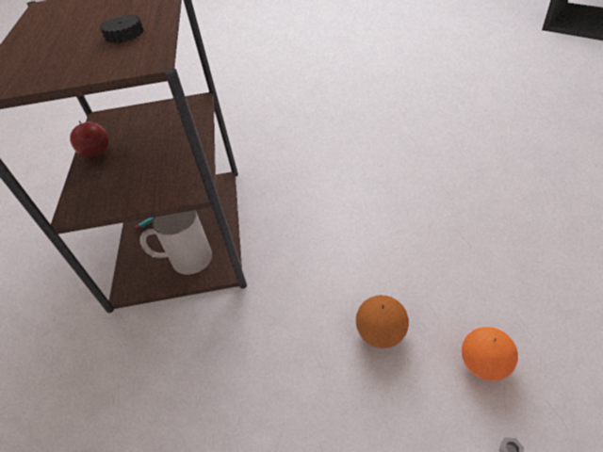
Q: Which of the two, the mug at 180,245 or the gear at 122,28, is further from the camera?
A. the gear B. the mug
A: B
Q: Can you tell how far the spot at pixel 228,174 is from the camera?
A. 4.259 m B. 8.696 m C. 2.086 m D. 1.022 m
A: D
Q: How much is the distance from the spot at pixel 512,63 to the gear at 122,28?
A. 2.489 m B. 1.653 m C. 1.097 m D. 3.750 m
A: C
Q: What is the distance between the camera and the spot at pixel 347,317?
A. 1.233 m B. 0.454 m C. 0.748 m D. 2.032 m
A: C
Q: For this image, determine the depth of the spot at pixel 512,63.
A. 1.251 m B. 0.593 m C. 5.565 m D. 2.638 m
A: A
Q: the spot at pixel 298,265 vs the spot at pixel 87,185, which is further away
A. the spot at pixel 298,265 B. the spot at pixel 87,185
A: A
